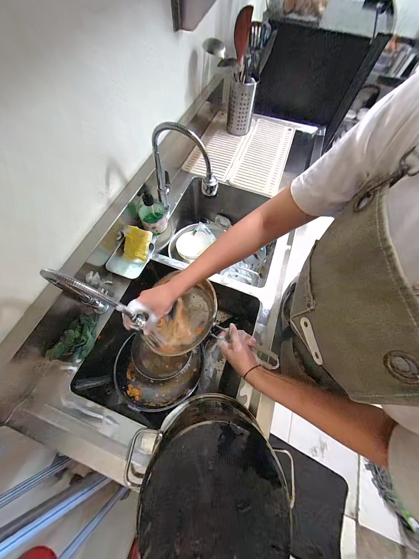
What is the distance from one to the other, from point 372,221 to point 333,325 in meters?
0.123

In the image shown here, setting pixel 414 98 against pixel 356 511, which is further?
pixel 356 511

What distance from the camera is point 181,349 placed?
0.523 metres

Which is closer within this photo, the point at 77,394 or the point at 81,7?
the point at 77,394

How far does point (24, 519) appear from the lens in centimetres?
38.2

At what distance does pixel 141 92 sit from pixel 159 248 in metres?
0.731

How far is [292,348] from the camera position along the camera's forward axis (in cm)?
39.6

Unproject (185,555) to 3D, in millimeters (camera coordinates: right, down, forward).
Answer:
(-33, 380, 247)

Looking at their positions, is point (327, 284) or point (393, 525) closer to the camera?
point (327, 284)

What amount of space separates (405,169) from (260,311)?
413mm

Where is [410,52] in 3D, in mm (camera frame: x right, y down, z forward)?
(1443, -1629, 1281)

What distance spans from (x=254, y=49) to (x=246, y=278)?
88.8 centimetres

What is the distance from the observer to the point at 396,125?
179mm

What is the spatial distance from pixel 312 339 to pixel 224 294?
56.9 centimetres

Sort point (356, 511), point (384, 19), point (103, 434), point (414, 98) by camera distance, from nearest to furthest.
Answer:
point (414, 98)
point (103, 434)
point (384, 19)
point (356, 511)

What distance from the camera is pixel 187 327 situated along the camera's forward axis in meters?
0.558

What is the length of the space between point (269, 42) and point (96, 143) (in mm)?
1006

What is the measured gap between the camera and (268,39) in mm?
638

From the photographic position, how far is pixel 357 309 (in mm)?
196

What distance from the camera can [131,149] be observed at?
1213mm

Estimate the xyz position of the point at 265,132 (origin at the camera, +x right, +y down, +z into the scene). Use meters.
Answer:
(0.280, -0.731, 0.889)

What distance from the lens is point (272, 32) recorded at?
636mm

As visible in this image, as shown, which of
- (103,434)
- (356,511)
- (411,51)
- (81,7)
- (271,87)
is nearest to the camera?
(103,434)
